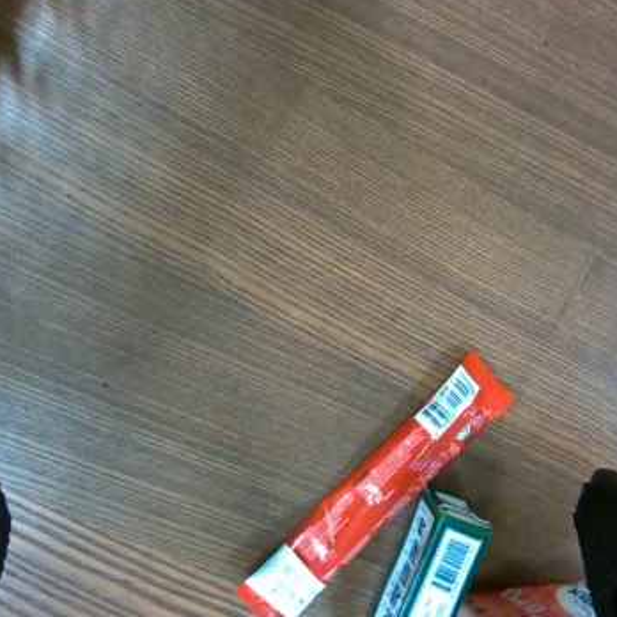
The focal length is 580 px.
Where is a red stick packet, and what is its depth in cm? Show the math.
Position in the image: (474, 398)
Edge pixels: (354, 471), (396, 512)
Apparent size = √((396 − 354)² + (512 − 471)²) = 59 px
Actual size ≈ 2.7 cm
Distance from the camera = focal length × actual size / apparent size = 580 × 2.7 / 59 = 26.5 cm
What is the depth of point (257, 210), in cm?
25.6
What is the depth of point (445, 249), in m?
0.271
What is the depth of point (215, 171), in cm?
25.2
